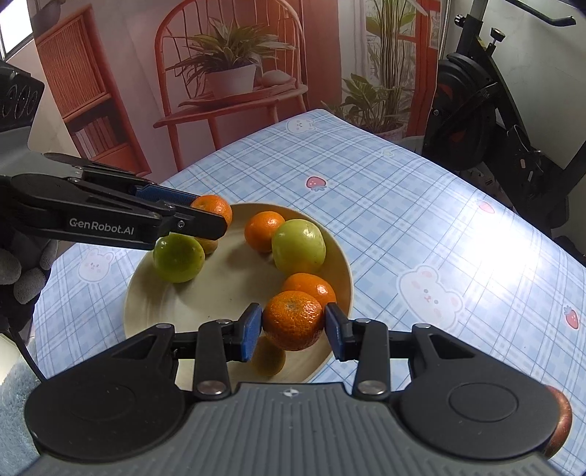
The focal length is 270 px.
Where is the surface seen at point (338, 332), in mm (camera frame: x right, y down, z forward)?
(19, 34, 102)

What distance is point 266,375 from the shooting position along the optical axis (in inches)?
6.44

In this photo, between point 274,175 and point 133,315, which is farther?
point 274,175

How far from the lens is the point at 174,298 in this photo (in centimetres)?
24.6

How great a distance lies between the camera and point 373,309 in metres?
0.226

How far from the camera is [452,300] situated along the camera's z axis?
22.2cm

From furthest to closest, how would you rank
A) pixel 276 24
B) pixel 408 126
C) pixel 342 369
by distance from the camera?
pixel 408 126 > pixel 276 24 > pixel 342 369

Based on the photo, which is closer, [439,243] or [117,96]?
[439,243]

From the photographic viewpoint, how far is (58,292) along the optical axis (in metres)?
0.277

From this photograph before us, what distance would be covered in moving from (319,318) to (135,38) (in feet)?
2.704

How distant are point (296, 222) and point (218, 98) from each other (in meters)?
0.697

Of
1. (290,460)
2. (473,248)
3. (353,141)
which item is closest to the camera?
(290,460)

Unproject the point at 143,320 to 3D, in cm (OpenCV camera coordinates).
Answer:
(-13.1, 7.0, 22.3)

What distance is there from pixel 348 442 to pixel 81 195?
148 mm

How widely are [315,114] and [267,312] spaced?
47.6 cm

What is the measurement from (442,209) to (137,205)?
31.8 cm

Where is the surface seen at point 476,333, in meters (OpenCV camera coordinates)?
(0.165, 0.080, 0.196)

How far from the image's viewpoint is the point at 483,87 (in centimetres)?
68.3

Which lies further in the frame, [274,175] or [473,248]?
[274,175]

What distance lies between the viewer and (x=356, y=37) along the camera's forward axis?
683 millimetres

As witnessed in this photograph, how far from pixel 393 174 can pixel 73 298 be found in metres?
0.452

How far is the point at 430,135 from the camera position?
1.047 metres

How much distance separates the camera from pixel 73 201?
4.02 inches
